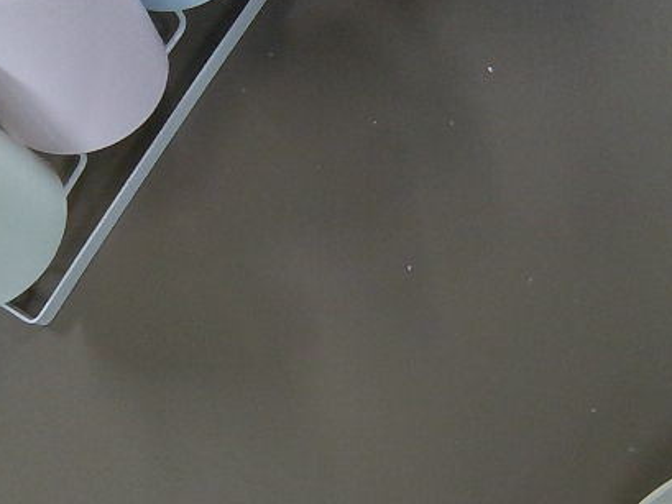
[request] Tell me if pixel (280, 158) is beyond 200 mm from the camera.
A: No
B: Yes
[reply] B
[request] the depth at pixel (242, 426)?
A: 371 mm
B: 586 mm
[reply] A
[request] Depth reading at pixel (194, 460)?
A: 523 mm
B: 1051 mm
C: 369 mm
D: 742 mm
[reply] C
